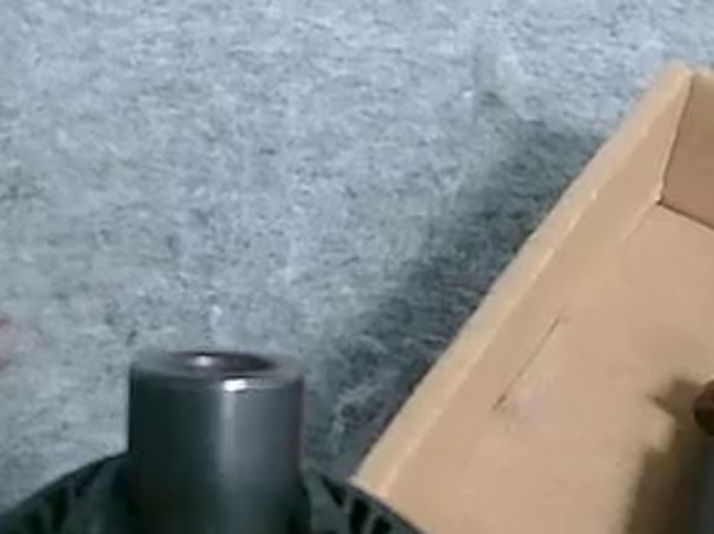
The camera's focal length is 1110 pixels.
<question>Give the 3D distance separating pixel (678, 342) and the black sleeve near (211, 451).
A. 75 cm B. 16 cm C. 35 cm</question>
<answer>B</answer>
<question>What's the as-the-crow-flies distance from pixel (117, 258) to pixel (119, 381)?
A. 4 cm B. 6 cm C. 9 cm</question>
<answer>A</answer>
<question>Quick one: pixel (119, 381) nearer the lens than the black sleeve near (211, 451)?
A. No B. Yes</question>
<answer>A</answer>
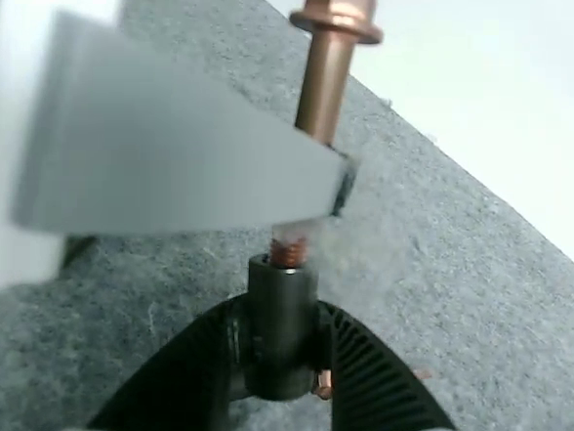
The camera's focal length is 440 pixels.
<question>Give the 3D distance separating pixel (480, 389) and the sleeve near (278, 300).
A. 14 cm B. 20 cm</question>
<answer>B</answer>
<question>What's the as-the-crow-flies distance from pixel (412, 156) to pixel (162, 381)?
A. 38 cm B. 18 cm</question>
<answer>A</answer>
<question>Quick one: the sleeve near (278, 300) nearer the lens than pixel (557, 96)?
A. No B. Yes</question>
<answer>B</answer>
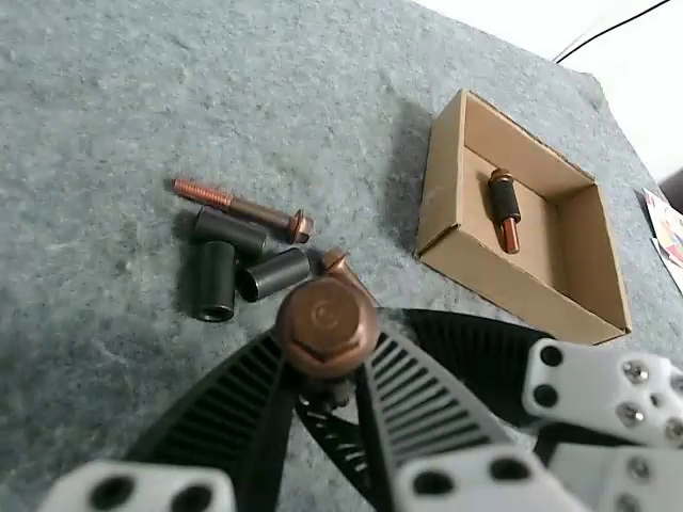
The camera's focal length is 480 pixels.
<question>Give the 3D distance separating pixel (257, 161) and the copper bolt near (326, 316).
A. 17 cm B. 10 cm</question>
<answer>A</answer>
<question>What's the as-the-crow-flies distance from pixel (30, 425) to pixel (349, 240)?
A. 7 cm B. 16 cm C. 25 cm D. 11 cm</question>
<answer>B</answer>
<question>Quick one: pixel (257, 161) nearer the lens than the copper bolt near (326, 316)?
A. Yes B. No</question>
<answer>B</answer>
